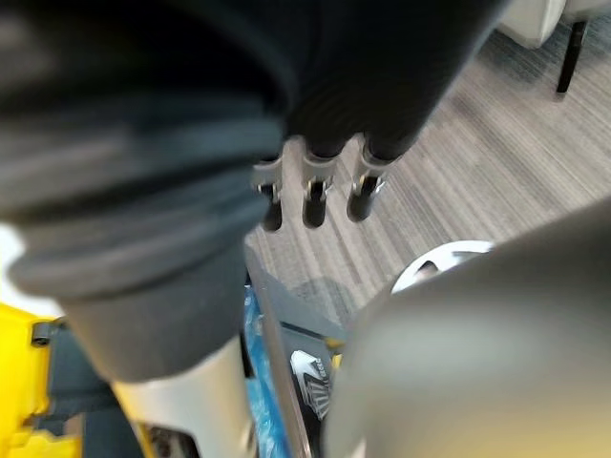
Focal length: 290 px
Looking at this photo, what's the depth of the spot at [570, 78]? Close to 581 mm.
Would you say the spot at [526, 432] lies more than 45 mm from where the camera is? yep
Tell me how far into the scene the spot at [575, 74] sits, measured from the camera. Estimated at 591 mm.
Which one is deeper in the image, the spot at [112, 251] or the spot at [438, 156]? the spot at [438, 156]
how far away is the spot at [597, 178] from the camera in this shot Looks like 519 mm.
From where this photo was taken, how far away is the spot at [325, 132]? I'd estimate 75 mm.
